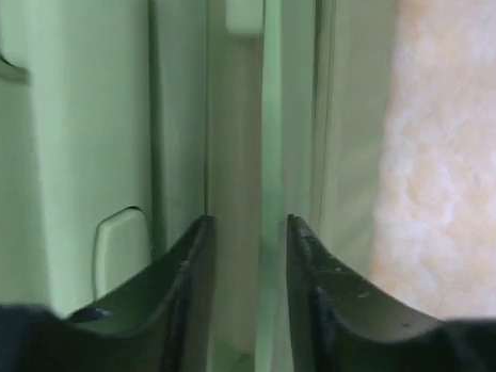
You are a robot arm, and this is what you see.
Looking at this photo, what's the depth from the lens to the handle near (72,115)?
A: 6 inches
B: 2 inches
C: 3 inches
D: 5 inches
D
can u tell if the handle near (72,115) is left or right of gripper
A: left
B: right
A
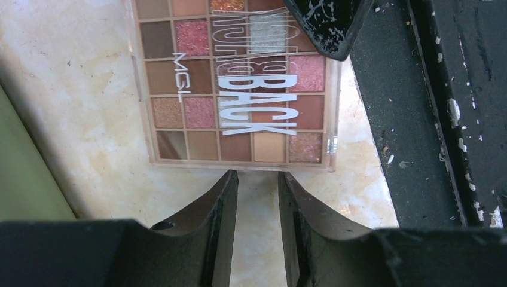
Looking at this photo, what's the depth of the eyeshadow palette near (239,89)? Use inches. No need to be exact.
5 inches
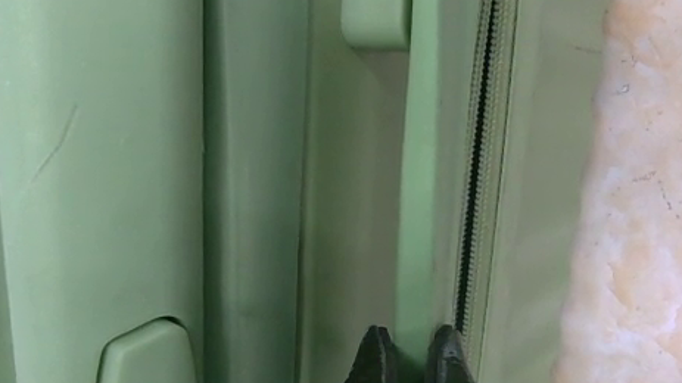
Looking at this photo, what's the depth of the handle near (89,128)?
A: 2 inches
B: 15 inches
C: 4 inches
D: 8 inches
C
